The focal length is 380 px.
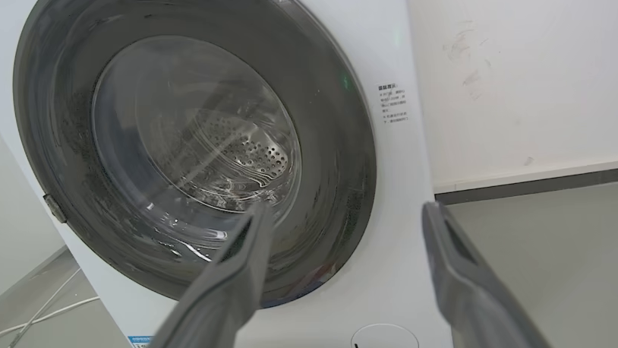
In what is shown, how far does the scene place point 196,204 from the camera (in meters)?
0.618

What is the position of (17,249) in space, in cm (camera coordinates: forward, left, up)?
(126.4, 95.1, -24.7)

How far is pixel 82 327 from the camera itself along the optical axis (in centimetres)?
106.5

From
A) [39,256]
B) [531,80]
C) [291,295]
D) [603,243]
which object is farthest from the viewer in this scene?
[39,256]

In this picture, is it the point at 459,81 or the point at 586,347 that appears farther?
the point at 459,81

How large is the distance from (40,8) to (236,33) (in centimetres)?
23.0

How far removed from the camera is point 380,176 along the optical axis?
47.9 centimetres

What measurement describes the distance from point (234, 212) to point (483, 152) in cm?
76.6

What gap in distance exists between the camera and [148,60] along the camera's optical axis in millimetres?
506

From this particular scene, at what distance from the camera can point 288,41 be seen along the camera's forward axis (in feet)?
1.299

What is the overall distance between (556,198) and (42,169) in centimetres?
115.9

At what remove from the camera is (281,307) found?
2.019 feet

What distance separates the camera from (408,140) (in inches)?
17.72

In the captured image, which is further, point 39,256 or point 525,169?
point 39,256

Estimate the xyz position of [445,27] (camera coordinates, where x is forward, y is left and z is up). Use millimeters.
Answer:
(927, -341, 368)

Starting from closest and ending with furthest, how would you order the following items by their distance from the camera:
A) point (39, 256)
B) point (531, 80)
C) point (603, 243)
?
point (603, 243) < point (531, 80) < point (39, 256)

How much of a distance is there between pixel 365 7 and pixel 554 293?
0.685 m

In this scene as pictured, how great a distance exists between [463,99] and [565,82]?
10.07 inches

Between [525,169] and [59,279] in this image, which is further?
[59,279]

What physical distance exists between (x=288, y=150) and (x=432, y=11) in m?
0.624

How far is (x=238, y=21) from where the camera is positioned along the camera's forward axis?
0.406 meters

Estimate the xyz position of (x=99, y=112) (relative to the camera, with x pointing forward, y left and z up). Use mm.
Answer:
(554, 294, 87)

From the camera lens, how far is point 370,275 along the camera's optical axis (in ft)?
1.809
